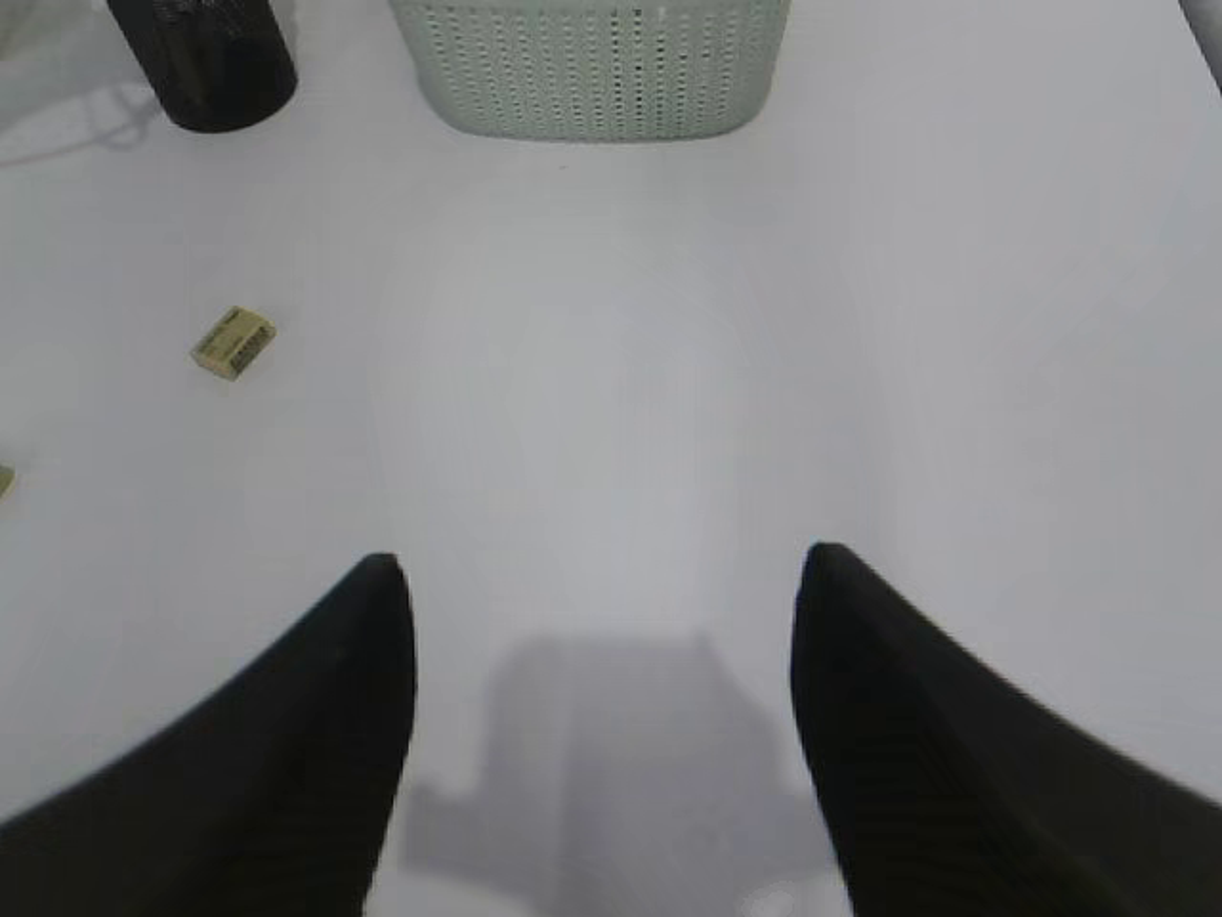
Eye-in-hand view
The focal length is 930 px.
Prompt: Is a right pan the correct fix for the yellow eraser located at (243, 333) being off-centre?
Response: no

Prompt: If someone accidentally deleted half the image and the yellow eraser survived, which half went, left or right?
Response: right

